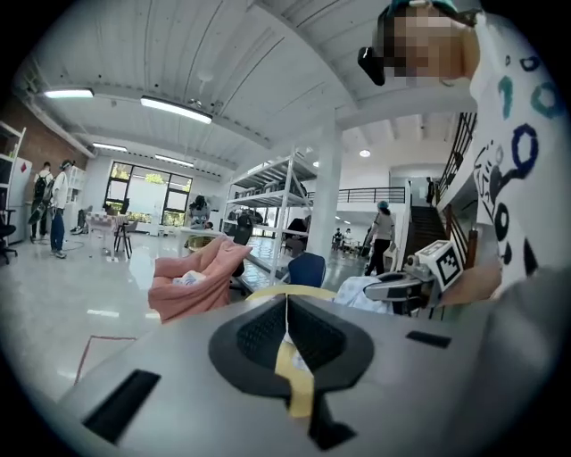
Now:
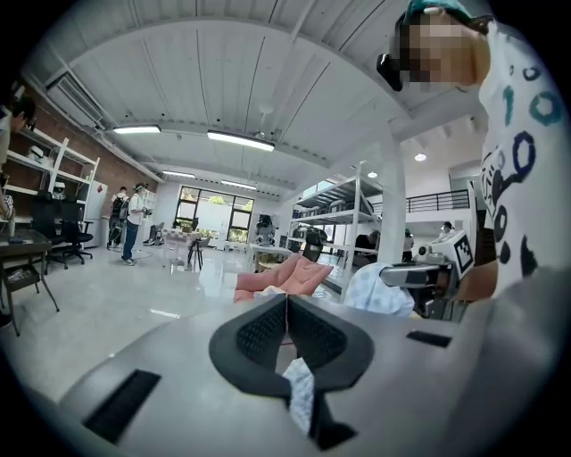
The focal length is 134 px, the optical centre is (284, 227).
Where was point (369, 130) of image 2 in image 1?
[315, 115]
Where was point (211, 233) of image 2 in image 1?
[145, 216]
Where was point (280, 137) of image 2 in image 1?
[221, 110]
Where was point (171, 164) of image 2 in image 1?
[103, 135]
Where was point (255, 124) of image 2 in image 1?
[193, 92]
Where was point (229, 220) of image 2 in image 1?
[164, 201]
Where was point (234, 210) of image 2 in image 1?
[169, 189]
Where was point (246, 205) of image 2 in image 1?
[186, 185]
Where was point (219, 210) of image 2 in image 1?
[154, 190]
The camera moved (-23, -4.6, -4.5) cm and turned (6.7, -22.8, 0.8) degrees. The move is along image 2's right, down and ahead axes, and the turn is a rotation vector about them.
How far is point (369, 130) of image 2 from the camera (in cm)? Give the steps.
In image 1: (315, 115)
Lens distortion: too large to triangulate
Estimated depth ~ 170.2 cm
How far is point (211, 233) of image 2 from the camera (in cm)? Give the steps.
In image 1: (145, 216)
Lens distortion: too large to triangulate
Estimated depth ~ 464.0 cm
